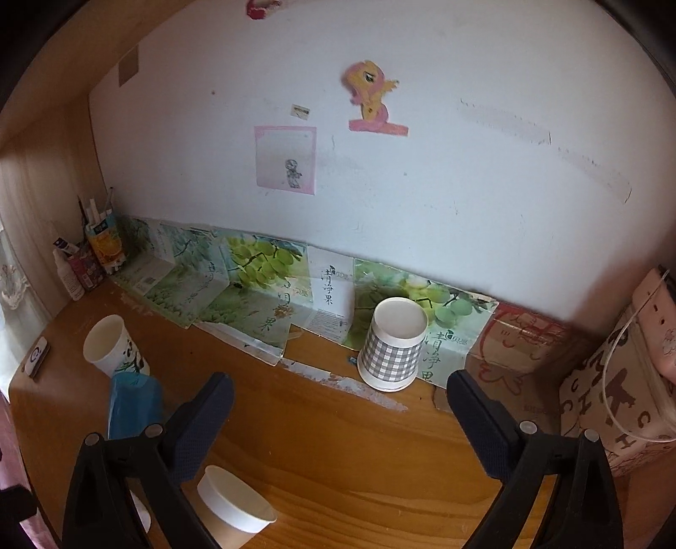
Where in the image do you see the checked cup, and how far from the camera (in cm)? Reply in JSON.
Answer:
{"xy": [393, 344], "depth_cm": 22.5}

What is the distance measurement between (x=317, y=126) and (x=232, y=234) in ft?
0.622

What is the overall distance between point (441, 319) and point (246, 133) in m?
0.291

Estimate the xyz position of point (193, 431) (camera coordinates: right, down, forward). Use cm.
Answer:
(-5.1, 4.6, 7.0)

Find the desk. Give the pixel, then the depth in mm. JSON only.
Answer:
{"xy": [338, 465], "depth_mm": 211}

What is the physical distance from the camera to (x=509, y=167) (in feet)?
0.500

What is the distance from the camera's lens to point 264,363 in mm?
293

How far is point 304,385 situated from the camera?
27.4 centimetres

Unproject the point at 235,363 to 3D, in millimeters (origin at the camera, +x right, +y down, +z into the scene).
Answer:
(-129, 80, 291)

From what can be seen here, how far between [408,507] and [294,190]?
32.9 centimetres

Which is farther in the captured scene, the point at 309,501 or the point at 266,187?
the point at 266,187

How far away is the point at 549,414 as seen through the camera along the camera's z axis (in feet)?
0.737

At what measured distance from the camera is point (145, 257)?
18.11 inches

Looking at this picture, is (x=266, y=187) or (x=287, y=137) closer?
(x=287, y=137)

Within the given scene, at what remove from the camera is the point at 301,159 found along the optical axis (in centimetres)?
22.0

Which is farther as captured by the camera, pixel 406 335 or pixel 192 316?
pixel 192 316

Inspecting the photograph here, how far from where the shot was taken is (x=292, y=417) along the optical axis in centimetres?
24.7

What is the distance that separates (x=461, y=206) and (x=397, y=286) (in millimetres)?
109

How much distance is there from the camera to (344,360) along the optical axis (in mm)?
300
